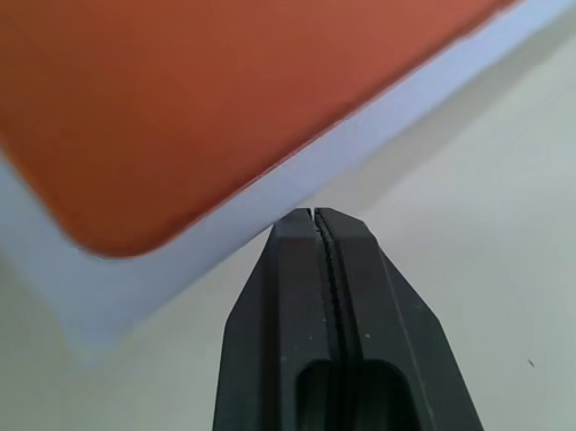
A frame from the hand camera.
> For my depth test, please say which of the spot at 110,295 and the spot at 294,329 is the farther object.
The spot at 110,295, by depth.
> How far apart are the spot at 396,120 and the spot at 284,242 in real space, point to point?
roughly 2 inches
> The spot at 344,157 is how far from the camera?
Depth: 4 inches.
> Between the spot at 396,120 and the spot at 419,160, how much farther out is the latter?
Approximately 1 inch.
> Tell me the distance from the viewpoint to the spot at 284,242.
The spot at 284,242 sits about 3 inches away.
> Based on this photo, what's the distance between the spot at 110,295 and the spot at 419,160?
Somewhere around 4 inches.
